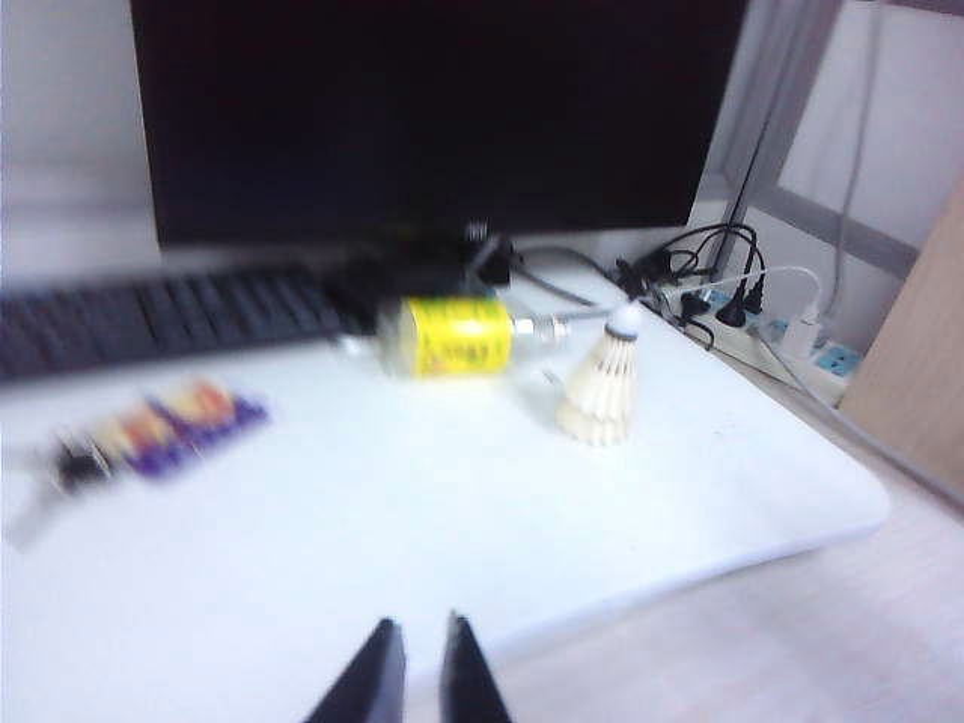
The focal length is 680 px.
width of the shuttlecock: 5 cm
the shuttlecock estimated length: 10 cm
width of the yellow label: 8 cm
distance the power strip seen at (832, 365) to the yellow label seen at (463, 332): 47 cm
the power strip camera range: 79 cm
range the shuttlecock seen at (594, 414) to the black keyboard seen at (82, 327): 39 cm
